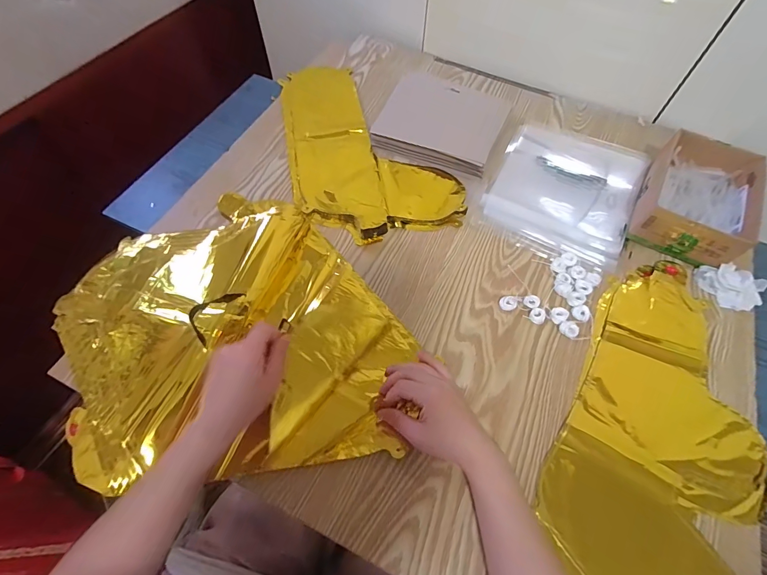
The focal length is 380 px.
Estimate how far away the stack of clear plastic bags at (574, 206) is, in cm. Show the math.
Endpoints: (482, 198), (624, 240)
Real size ≈ 23.2 cm
Size in pixels = √((624 - 482)² + (240 - 198)²) = 148 px
Distance = focal length × real size / size in pixels = 380 × 23.2 / 148 = 59.6 cm
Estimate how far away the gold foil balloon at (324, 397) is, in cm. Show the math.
Endpoints: (61, 345), (418, 345)
Real size ≈ 43.0 cm
Size in pixels = 418 - 61 = 357 px
Distance = focal length × real size / size in pixels = 380 × 43.0 / 357 = 45.8 cm
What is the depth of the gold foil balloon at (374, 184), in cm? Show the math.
Endpoints: (288, 75), (440, 228)
Real size ≈ 35.7 cm
Size in pixels = √((440 - 288)² + (228 - 75)²) = 216 px
Distance = focal length × real size / size in pixels = 380 × 35.7 / 216 = 62.8 cm
